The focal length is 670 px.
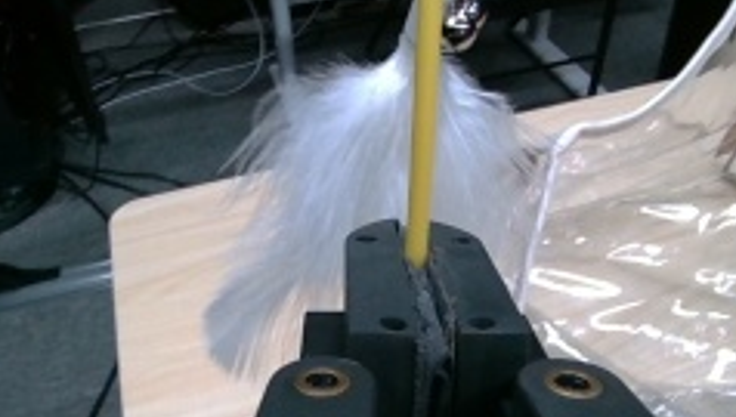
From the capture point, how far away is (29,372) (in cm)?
120.3

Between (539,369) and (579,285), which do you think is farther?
(579,285)

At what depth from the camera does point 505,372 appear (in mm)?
80

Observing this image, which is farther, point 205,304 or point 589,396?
point 205,304

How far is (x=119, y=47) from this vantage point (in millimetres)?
2267

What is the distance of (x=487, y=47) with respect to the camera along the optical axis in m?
2.052

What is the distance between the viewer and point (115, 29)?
2257mm

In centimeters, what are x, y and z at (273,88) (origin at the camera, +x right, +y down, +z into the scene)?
(-28.1, -35.5, 199.9)

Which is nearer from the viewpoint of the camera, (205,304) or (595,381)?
(595,381)

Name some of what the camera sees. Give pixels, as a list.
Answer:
- feather toy [347, 155]

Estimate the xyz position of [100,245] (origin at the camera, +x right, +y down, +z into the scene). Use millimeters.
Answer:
(-601, 83, 1487)

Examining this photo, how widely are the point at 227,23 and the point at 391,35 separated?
53.8 cm

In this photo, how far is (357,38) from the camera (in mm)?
2170

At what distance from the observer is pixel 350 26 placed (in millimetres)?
2252

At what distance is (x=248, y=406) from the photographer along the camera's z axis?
38.4 cm

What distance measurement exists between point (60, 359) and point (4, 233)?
46.8 centimetres

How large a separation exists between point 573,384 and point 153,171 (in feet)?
5.696

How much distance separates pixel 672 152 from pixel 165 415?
0.388m
